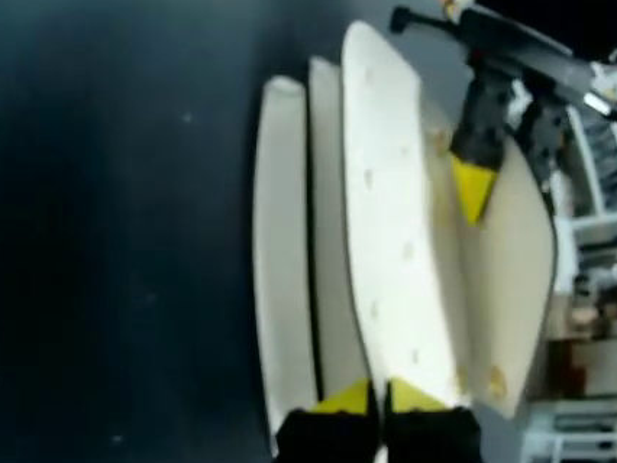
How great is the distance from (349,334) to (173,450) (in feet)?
0.297

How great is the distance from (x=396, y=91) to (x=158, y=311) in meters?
0.150

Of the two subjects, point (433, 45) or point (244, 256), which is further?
point (433, 45)

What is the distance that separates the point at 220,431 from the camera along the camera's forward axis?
102 millimetres

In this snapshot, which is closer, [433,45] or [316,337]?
[316,337]

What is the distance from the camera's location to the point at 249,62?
0.151 meters

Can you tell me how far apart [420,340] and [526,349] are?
0.050 metres

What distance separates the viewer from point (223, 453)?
99mm

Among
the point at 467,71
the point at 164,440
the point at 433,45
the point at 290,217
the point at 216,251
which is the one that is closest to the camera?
the point at 164,440

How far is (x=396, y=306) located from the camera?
4.82 inches

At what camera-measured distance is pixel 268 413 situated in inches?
4.59

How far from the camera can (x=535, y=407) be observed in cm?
219.3

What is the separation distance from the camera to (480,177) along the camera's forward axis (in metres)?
0.146

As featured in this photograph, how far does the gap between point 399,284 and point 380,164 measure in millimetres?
53

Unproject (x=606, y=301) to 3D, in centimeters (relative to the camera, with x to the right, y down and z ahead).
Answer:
(331.5, 72.9, 219.7)

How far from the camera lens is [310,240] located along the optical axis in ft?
0.478

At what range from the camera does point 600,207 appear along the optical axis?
1.500 metres

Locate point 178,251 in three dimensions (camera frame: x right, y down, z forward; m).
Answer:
(-0.051, 0.006, 0.112)

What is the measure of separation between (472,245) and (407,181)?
0.056 m

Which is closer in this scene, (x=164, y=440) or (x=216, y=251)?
(x=164, y=440)

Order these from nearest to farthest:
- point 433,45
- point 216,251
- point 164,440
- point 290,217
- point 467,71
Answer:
point 164,440 → point 216,251 → point 290,217 → point 433,45 → point 467,71

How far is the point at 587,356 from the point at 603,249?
1.628m

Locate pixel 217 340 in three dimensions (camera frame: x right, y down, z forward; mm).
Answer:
(-38, 42, 114)
